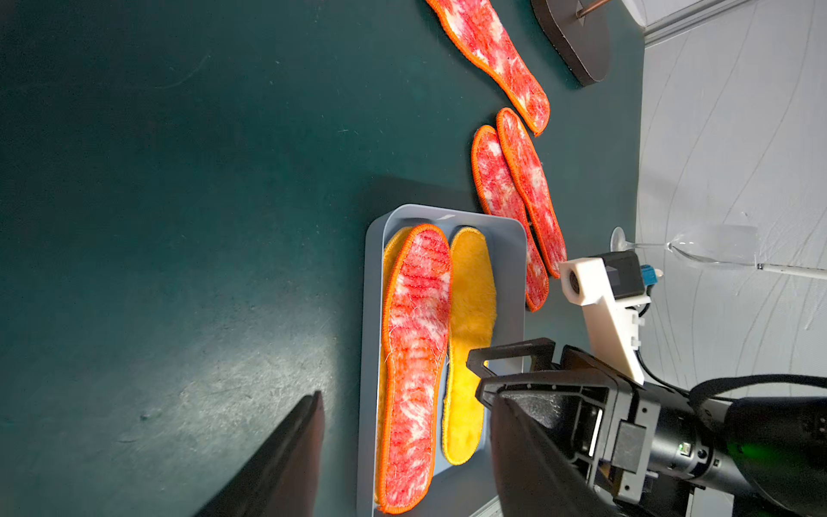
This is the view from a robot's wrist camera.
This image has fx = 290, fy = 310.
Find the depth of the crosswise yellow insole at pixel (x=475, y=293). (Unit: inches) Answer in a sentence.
The camera depth at the crosswise yellow insole at pixel (x=475, y=293) is 12.3in.
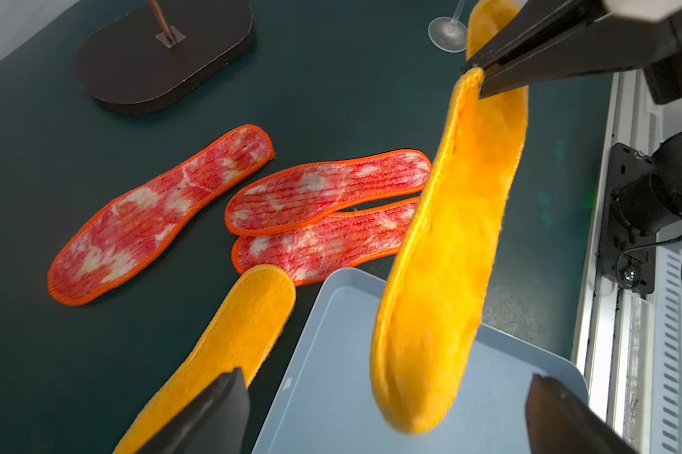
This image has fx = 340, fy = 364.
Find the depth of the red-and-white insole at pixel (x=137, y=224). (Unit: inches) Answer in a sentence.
The camera depth at the red-and-white insole at pixel (x=137, y=224) is 13.3in.
